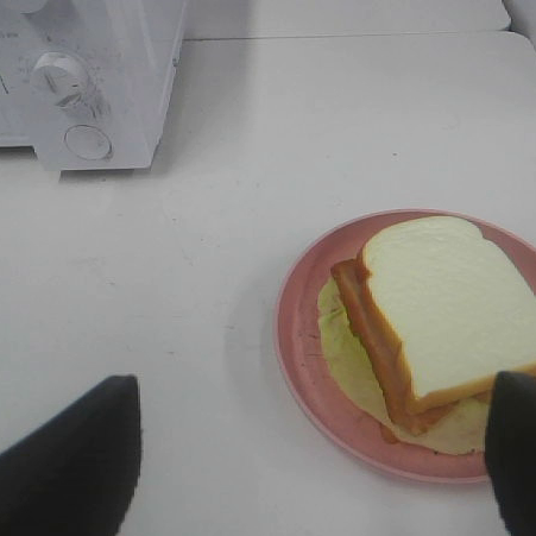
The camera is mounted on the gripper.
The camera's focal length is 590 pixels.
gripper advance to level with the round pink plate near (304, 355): 24.9 centimeters
